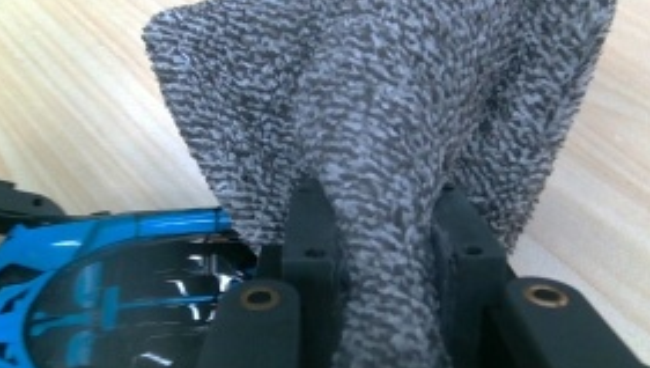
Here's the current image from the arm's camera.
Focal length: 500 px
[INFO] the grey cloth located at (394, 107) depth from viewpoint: 8.1 cm
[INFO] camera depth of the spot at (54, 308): 14.6 cm
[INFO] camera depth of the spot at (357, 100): 8.1 cm
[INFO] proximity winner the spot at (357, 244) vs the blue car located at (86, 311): the spot at (357, 244)
